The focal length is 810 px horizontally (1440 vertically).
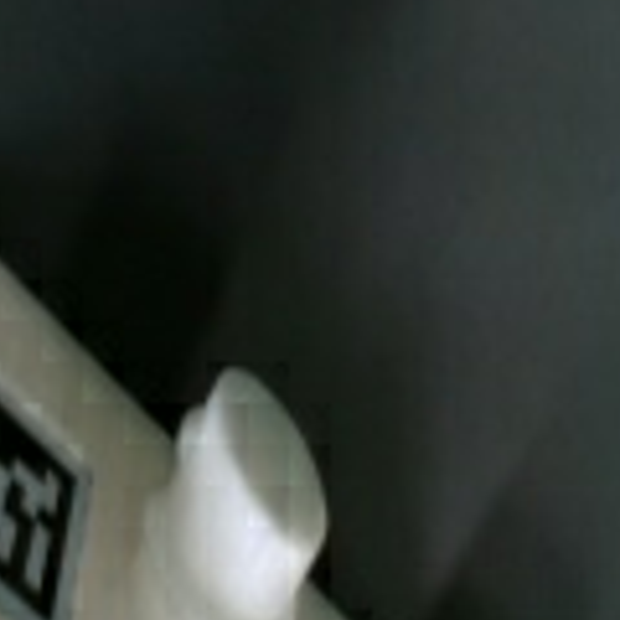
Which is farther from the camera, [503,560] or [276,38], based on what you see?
[503,560]

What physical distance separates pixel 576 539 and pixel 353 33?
0.240 feet

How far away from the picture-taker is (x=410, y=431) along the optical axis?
15.5 cm

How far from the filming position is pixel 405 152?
13.9cm

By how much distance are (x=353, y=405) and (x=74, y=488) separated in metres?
0.05

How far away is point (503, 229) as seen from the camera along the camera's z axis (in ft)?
0.47

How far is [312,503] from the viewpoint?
11.8 centimetres

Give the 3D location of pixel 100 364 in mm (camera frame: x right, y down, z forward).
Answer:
(-38, 6, 146)

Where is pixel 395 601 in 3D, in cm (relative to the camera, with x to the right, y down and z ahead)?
(1.7, 3.3, 16.6)

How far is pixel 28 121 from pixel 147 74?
0.02 meters

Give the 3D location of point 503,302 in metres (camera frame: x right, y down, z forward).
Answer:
(0.034, -0.001, 0.149)

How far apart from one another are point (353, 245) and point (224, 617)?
0.05 meters

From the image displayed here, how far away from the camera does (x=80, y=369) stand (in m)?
0.14

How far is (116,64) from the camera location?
5.16 inches

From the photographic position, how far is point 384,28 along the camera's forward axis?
0.13m

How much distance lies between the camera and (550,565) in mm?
166

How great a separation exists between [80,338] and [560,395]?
0.287 feet

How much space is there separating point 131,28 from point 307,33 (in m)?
0.03

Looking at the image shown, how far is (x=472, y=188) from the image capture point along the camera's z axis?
14.2 centimetres
